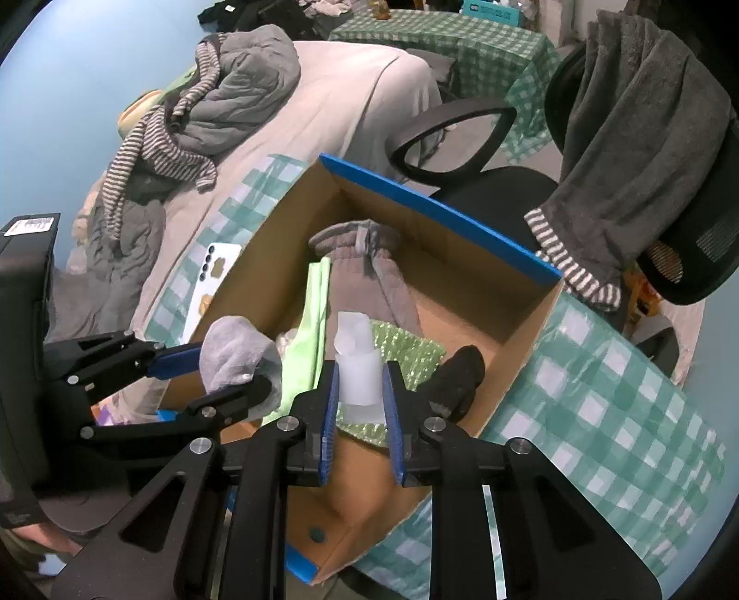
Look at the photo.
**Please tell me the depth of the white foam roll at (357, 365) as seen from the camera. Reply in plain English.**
The white foam roll at (357, 365) has a depth from the camera of 11.6 centimetres.

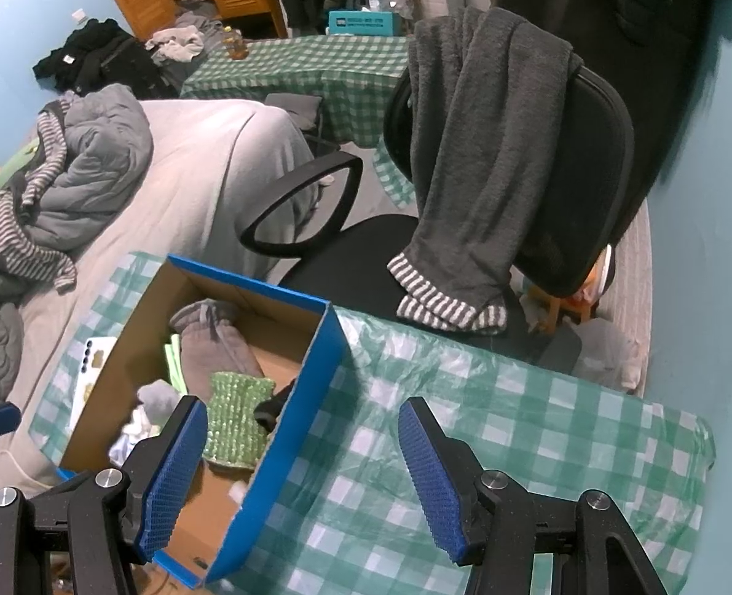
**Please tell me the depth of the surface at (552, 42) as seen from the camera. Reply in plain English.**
The surface at (552, 42) has a depth from the camera of 39.2 centimetres.

